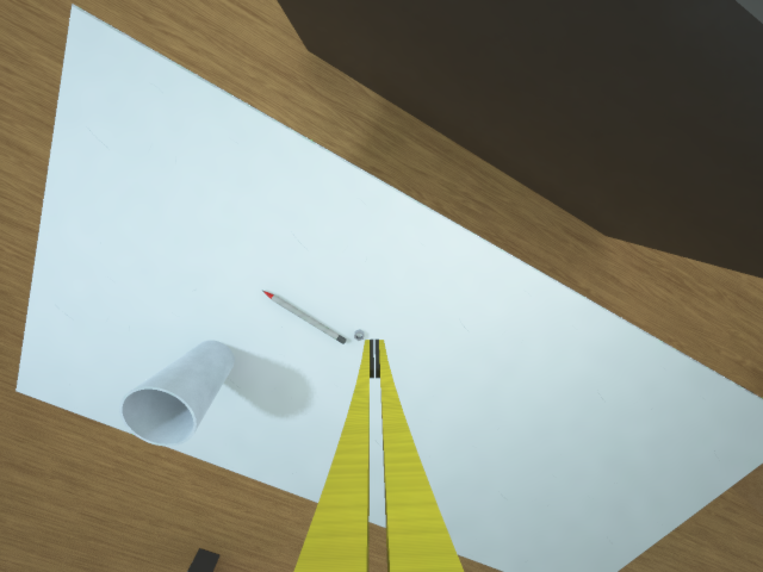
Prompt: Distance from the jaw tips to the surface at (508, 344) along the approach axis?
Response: 213 mm.

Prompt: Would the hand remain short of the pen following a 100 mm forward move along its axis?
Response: Yes.

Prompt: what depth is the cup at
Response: 322 mm.

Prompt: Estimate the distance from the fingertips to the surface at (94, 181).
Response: 402 mm.

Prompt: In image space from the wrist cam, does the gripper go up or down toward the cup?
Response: Down.

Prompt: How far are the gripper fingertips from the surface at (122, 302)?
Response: 413 mm.

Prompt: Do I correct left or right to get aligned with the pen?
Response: Left.

